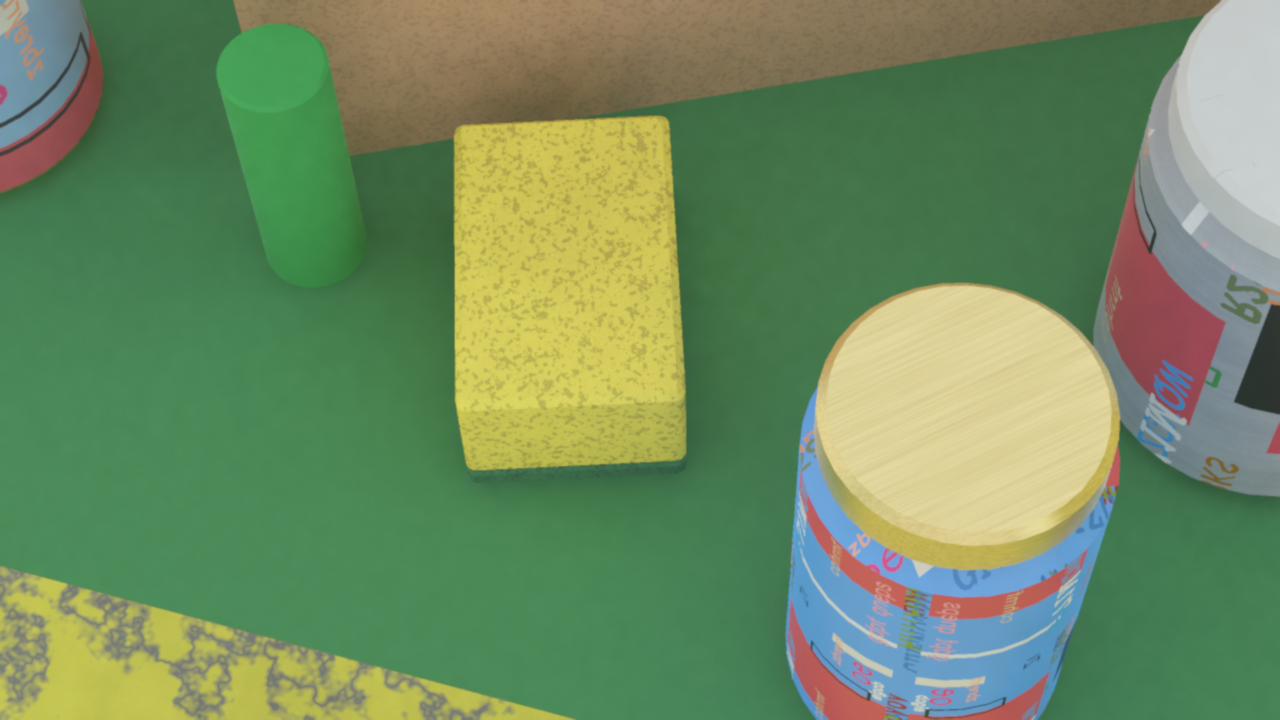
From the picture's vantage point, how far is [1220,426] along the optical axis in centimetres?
58.2

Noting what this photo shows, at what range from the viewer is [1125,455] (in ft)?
2.023

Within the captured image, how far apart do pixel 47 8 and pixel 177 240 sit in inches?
2.83

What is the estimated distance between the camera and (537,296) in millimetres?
598

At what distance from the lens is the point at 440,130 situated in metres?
0.669

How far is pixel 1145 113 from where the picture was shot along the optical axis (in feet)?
2.207

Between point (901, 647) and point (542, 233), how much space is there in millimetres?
156

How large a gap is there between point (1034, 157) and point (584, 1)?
0.440 ft

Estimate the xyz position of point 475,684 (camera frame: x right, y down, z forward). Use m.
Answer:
(-0.040, 0.080, 0.588)

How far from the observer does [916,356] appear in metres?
0.492

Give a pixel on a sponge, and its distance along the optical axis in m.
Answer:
(567, 300), 0.597 m

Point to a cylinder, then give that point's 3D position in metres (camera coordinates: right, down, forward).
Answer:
(293, 153), at (-0.086, -0.051, 0.595)

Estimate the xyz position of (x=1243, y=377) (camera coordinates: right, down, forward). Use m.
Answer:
(0.141, 0.004, 0.561)

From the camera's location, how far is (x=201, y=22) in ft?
2.285

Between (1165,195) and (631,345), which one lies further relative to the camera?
(631,345)

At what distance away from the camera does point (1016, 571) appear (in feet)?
1.591

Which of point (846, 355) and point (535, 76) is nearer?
point (846, 355)

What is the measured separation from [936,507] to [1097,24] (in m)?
0.255
